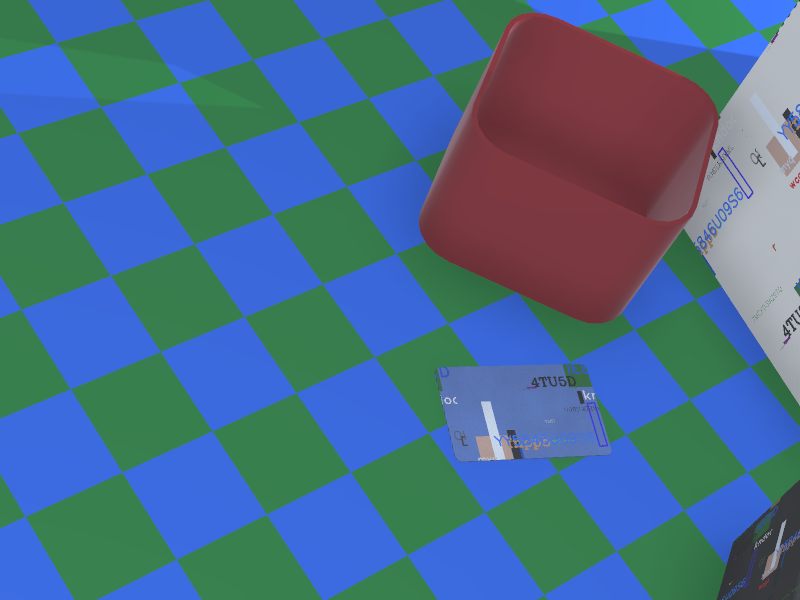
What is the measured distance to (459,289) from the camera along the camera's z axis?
811 mm

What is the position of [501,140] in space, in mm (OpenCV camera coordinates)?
(58, -91, 877)

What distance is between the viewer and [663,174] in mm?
862

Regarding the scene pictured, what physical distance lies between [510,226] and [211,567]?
0.770ft

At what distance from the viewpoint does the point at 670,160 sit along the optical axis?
0.854 meters

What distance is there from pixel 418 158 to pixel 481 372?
140mm

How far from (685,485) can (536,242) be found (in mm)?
146

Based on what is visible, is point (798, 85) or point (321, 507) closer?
point (321, 507)

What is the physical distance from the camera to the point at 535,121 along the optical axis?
2.870 ft

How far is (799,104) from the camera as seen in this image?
0.782 metres

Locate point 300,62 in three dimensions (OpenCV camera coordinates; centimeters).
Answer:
(-5.7, -13.5, 87.0)

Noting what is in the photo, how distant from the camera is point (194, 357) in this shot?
2.427 ft

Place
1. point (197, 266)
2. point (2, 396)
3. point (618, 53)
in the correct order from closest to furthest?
point (2, 396)
point (197, 266)
point (618, 53)

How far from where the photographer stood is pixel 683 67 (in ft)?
3.163

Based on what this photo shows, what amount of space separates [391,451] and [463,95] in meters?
0.248

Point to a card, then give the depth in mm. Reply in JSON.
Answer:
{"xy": [521, 412], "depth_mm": 777}

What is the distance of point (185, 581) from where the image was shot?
674mm

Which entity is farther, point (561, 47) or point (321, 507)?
point (561, 47)
